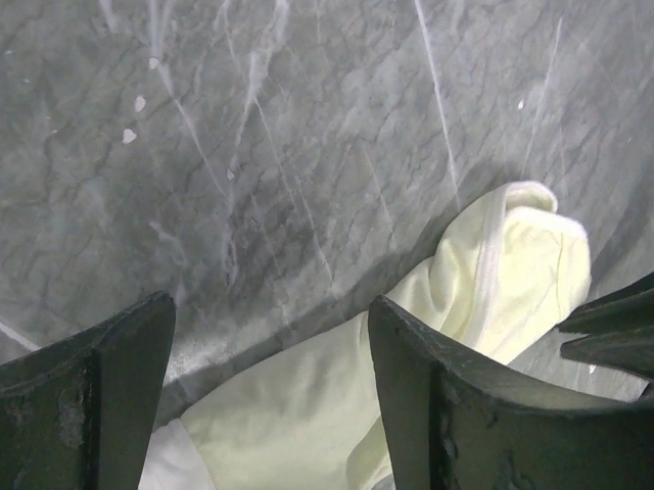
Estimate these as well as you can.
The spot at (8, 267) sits 0.123m from the camera.
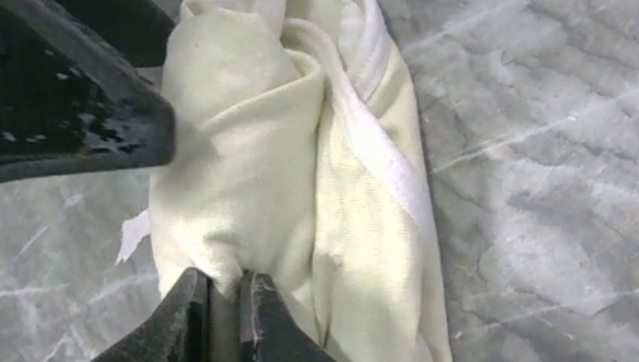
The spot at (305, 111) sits 0.147m from the camera.
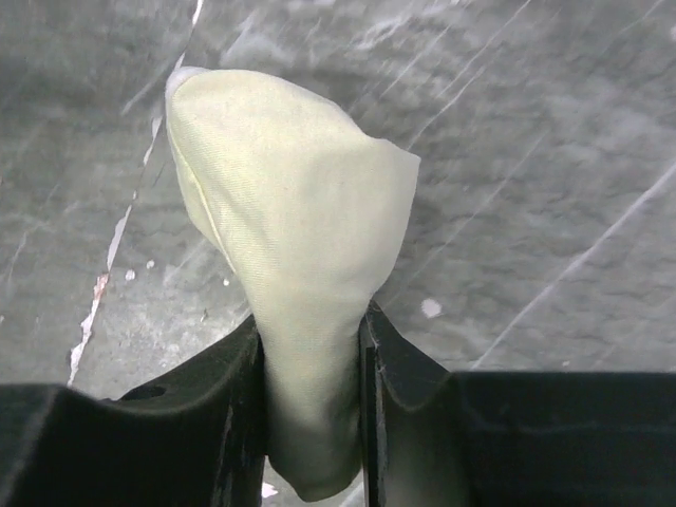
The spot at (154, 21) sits 0.162m from the camera.
